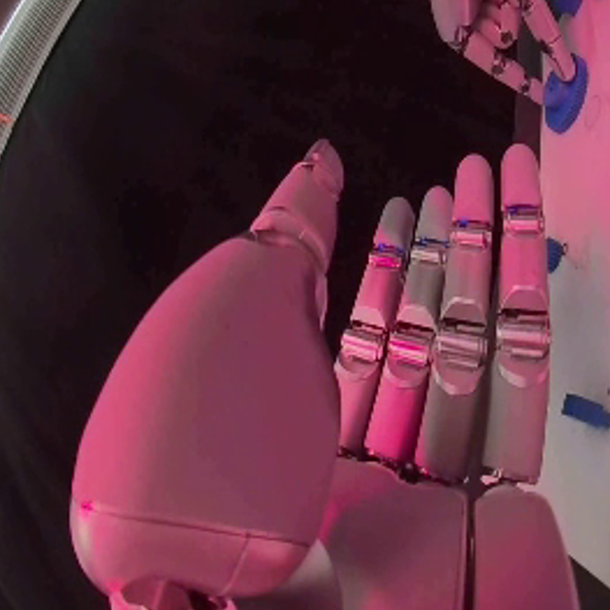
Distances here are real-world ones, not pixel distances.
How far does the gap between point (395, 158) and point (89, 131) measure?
798 millimetres

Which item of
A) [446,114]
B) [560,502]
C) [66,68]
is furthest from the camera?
[66,68]

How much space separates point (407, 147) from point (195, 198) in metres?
0.422

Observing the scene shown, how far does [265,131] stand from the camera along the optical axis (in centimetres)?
58.6

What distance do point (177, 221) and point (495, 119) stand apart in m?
0.674

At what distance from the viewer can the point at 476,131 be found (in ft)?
1.705

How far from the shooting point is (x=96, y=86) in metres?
0.714

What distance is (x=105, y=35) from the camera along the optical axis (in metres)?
0.747

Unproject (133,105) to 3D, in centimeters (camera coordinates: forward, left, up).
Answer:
(66.6, 44.1, 40.2)

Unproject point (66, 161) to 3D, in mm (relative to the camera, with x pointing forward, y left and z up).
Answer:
(697, 678, 313)

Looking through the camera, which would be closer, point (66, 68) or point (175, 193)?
point (175, 193)

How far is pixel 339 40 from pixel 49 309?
0.866m

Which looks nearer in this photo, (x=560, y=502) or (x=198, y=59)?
(x=560, y=502)

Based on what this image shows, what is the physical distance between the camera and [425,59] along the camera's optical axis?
0.544 meters

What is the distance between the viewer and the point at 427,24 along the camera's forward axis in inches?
21.64

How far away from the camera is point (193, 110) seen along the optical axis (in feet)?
2.048

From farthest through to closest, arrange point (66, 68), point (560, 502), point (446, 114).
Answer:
point (66, 68), point (446, 114), point (560, 502)

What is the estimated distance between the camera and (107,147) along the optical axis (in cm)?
66.6

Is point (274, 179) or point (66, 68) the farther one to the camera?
point (66, 68)

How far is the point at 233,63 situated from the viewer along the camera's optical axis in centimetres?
61.8

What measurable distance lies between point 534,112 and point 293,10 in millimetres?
587

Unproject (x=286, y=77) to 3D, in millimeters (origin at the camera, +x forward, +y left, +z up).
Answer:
(590, 39, 381)

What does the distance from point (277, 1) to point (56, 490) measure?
110.6 cm
